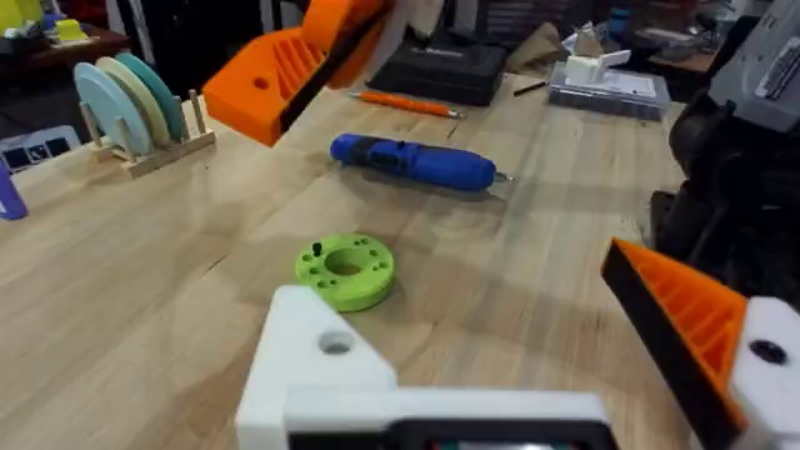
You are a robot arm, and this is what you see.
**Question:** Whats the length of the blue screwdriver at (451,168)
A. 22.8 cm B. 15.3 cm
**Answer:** A

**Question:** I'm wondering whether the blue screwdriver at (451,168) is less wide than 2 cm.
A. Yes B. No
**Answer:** B

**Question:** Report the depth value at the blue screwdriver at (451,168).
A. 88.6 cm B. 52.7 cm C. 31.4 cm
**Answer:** B

